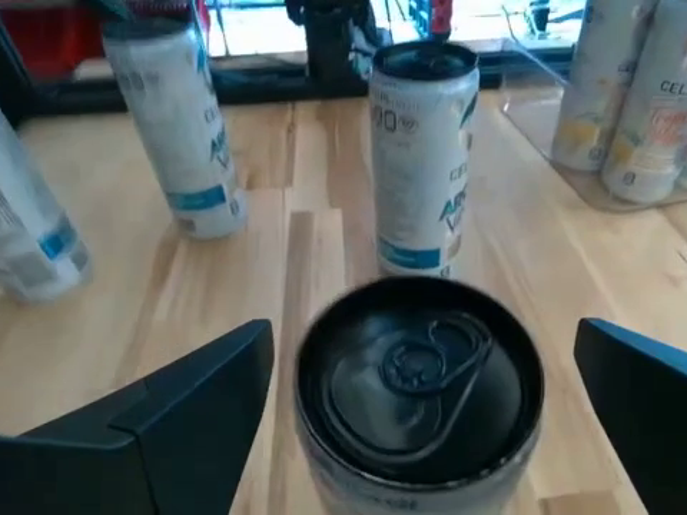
larger camera distance pixel (x=183, y=259) or the upright soda can at (x=418, y=375):
pixel (x=183, y=259)
pixel (x=607, y=62) depth:
34.2 cm
pixel (x=255, y=87) depth value:
56.2 cm
pixel (x=10, y=55) depth:
53.2 cm
camera range to pixel (x=656, y=454):
7.5 cm
distance from the upright soda can at (x=418, y=375) to pixel (x=10, y=55):
62.3 cm
